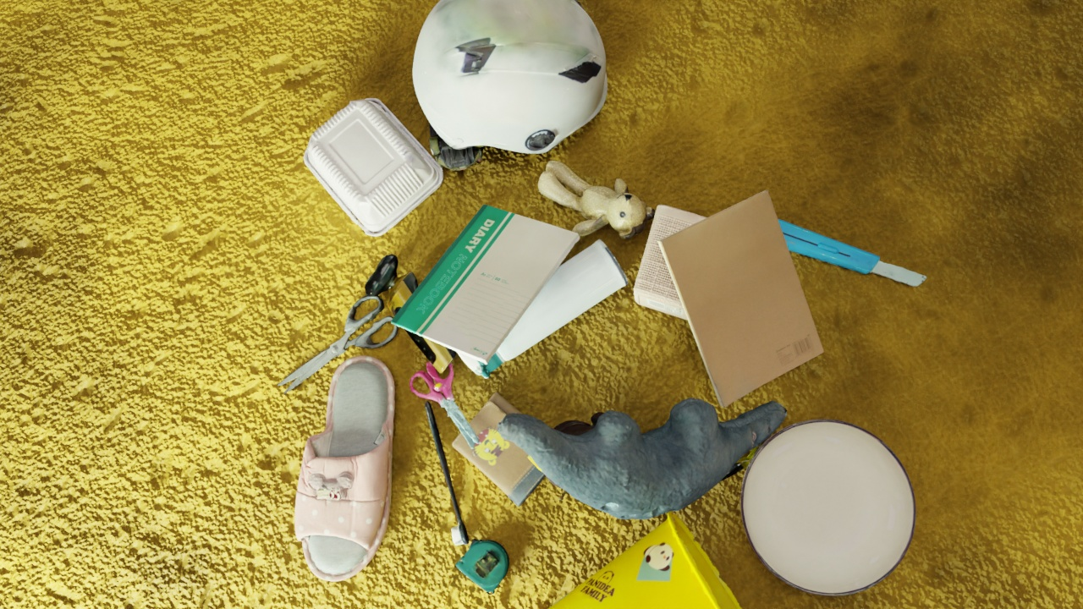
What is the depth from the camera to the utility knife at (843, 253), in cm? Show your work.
Opposite edges: (782, 233), (921, 284)
True size parallel to the image plane ≈ 18.2 cm
Size in pixels = √((921 − 782)² + (284 − 233)²) = 148 px
Focal length ≈ 780 px
Depth = focal length × true size / size in pixels = 780 × 18.2 / 148 = 95.9 cm
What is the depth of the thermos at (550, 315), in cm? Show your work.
Opposite edges: (463, 362), (616, 259)
True size parallel to the image plane ≈ 22.8 cm
Size in pixels = √((616 − 463)² + (362 − 259)²) = 184 px
Depth = focal length × true size / size in pixels = 780 × 22.8 / 184 = 96.7 cm
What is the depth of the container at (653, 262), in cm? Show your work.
Opposite edges: (675, 208), (658, 311)
True size parallel to the image plane ≈ 12.7 cm
Size in pixels = √((675 − 658)² + (311 − 208)²) = 104 px
Depth = focal length × true size / size in pixels = 780 × 12.7 / 104 = 95.2 cm
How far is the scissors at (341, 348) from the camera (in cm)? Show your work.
Opposite edges: (277, 384), (395, 325)
True size parallel to the image plane ≈ 17.2 cm
Size in pixels = √((395 − 277)² + (384 − 325)²) = 132 px
Depth = focal length × true size / size in pixels = 780 × 17.2 / 132 = 101.6 cm
